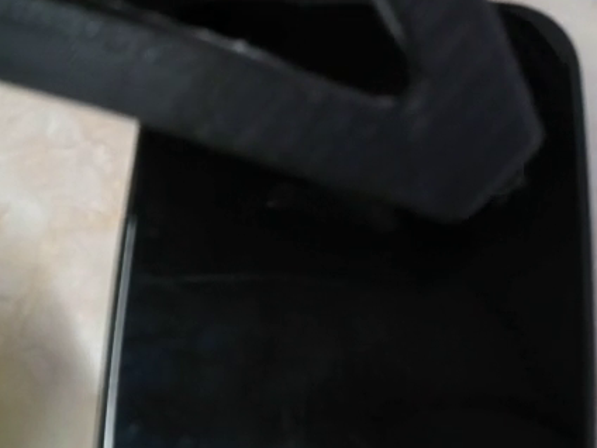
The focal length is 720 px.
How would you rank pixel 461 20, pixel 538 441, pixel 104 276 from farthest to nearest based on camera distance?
pixel 104 276 > pixel 538 441 > pixel 461 20

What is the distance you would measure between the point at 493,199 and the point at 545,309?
1.7cm

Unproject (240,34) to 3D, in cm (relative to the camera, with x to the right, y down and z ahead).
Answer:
(-0.9, -3.0, 11.3)

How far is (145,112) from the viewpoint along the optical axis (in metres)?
0.070

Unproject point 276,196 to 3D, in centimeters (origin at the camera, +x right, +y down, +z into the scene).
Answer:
(-0.3, -0.4, 10.4)

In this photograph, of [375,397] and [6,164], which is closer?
[375,397]

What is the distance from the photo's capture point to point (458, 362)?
3.73 inches

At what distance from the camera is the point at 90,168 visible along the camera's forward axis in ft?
0.782

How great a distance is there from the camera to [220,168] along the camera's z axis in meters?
0.106

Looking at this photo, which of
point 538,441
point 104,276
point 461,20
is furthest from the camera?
point 104,276

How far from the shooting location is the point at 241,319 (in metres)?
0.099

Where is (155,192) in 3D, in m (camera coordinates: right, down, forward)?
(-0.021, -0.005, 0.105)

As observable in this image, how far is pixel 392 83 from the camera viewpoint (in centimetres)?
10.7

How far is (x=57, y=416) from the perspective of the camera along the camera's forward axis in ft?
0.667

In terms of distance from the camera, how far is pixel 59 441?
0.200 m

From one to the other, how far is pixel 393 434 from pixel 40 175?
0.595 ft

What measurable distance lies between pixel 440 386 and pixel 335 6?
2.40 inches

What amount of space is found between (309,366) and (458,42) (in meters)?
0.048

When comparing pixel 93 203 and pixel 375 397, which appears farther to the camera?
pixel 93 203

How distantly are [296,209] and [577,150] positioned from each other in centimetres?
4.3

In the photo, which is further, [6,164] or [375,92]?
[6,164]

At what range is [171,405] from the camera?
0.313ft

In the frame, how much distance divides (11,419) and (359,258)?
0.488 feet
